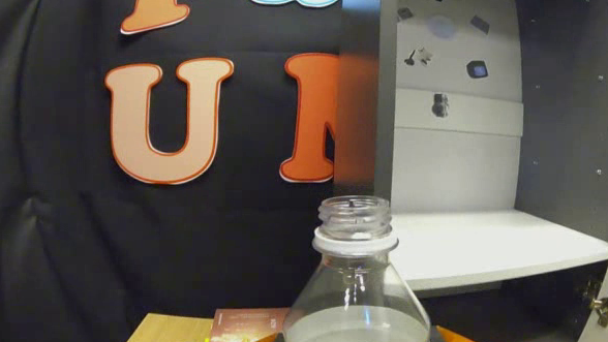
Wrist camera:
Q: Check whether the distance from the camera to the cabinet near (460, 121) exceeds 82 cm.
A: no
